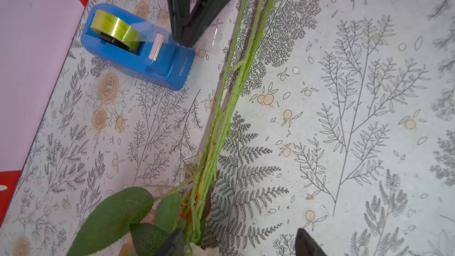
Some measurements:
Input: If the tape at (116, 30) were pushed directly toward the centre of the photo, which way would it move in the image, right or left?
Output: right
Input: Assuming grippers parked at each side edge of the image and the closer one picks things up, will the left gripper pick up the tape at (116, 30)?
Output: yes
